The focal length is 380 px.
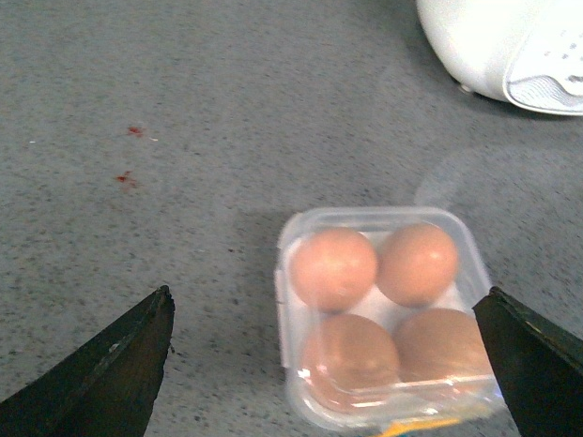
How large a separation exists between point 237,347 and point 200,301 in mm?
34

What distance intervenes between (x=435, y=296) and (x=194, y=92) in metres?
0.240

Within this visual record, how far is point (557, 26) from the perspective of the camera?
26.2 centimetres

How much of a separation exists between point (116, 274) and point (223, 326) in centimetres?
6.9

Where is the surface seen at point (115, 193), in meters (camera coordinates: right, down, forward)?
(-0.114, -0.016, 0.242)

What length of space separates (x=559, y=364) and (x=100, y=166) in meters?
0.264

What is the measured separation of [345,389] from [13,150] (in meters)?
0.259

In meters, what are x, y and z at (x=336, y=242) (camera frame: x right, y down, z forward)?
(0.021, 0.011, 0.176)

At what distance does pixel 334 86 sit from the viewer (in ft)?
1.106

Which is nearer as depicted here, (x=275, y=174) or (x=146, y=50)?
(x=275, y=174)

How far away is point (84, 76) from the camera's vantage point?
0.983 ft

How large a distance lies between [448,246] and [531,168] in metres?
0.191

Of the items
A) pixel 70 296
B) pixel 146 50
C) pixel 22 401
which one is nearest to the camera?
pixel 22 401

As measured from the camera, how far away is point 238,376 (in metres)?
0.192

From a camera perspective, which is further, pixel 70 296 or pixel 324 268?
pixel 70 296

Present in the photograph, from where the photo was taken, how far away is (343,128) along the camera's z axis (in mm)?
308

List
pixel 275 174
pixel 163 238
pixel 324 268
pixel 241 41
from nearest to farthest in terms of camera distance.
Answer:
pixel 324 268 < pixel 163 238 < pixel 275 174 < pixel 241 41

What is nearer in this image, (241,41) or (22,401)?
(22,401)

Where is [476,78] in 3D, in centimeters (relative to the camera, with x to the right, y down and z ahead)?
(16.2, -12.3, 32.6)

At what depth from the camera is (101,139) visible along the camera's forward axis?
266mm

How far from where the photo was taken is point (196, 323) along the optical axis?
0.668ft

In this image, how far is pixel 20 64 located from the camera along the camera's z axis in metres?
0.297

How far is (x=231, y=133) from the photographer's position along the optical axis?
0.286 m
